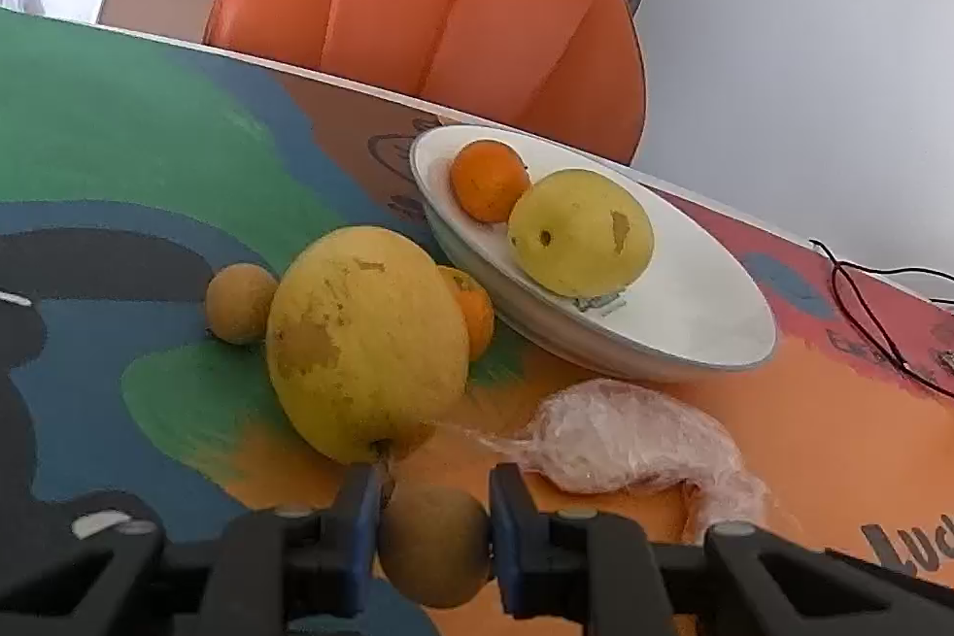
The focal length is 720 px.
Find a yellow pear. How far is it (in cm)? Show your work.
Position in the image: (580, 233)
Edges: (529, 186), (629, 285)
Span in the image = sqrt((629 - 529)^2 + (285 - 186)^2) = 141 px
Real span ≈ 6.4 cm
Distance from the camera = focal length * real span / span in the image = 720 * 6.4 / 141 = 32.7 cm
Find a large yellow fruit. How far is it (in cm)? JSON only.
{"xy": [364, 343], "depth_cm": 18.9}
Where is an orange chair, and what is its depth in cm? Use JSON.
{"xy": [437, 3], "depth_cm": 74.2}
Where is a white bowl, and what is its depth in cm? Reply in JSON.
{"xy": [690, 323], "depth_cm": 36.3}
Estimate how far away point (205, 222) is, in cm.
29.4
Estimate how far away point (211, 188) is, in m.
0.32
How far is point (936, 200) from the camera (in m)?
0.94
